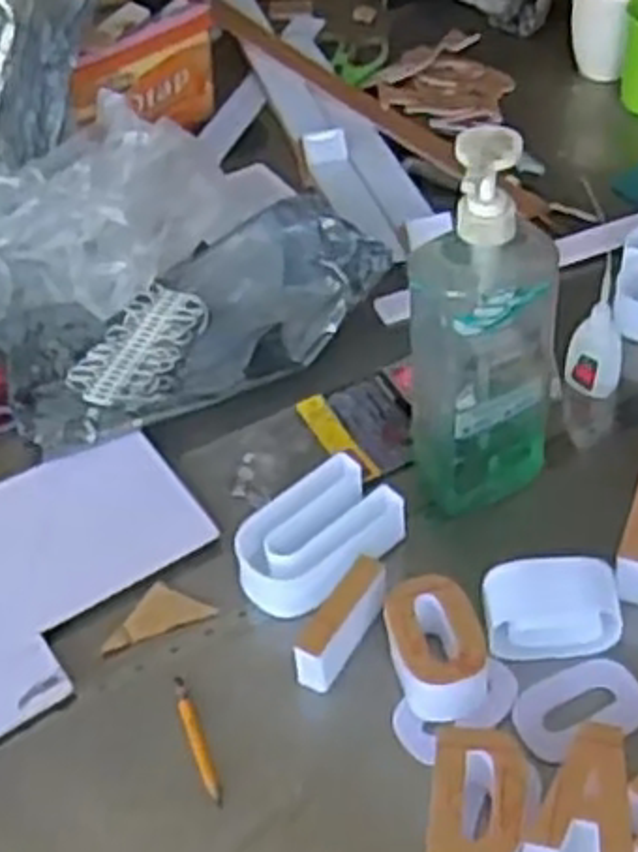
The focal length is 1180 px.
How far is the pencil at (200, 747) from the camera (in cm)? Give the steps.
Edge pixels: (176, 677), (218, 803)
Actual size across the view ≈ 8.2 cm
Size in pixels = √((218 - 176)² + (803 - 677)²) = 133 px
Depth = focal length × actual size / size in pixels = 1180 × 8.2 / 133 = 72.8 cm
